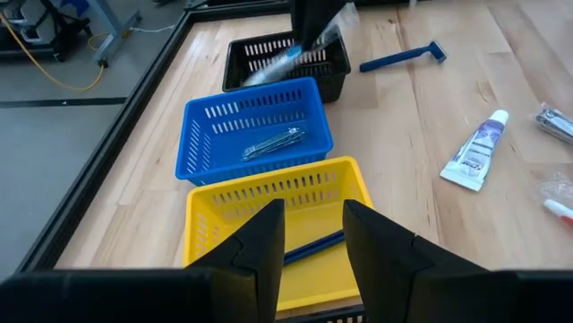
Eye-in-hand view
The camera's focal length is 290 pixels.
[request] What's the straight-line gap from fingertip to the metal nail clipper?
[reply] around 9.4 in
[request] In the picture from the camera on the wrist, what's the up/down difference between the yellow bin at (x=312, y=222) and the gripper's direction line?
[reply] down by 3.8 in
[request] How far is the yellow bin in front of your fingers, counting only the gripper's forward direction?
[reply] around 6.0 in
